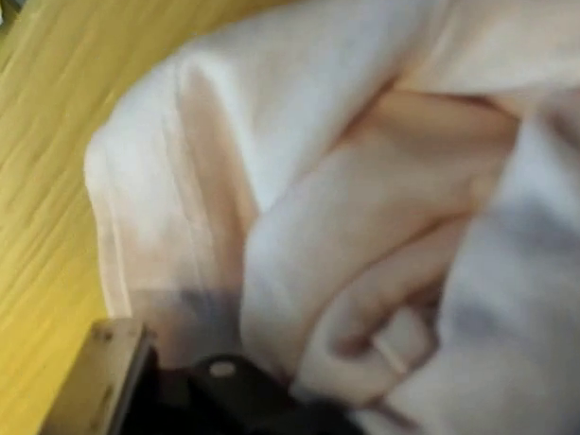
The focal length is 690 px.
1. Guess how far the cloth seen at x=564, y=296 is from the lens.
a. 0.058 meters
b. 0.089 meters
b
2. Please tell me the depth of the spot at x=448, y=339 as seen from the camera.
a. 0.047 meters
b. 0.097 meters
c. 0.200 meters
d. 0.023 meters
b
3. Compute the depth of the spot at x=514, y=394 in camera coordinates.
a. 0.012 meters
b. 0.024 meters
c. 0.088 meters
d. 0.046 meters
c
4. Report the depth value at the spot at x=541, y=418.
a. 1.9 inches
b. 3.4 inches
b
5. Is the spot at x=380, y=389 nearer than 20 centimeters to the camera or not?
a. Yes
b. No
a
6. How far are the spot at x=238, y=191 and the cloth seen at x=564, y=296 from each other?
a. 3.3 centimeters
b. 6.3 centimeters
b
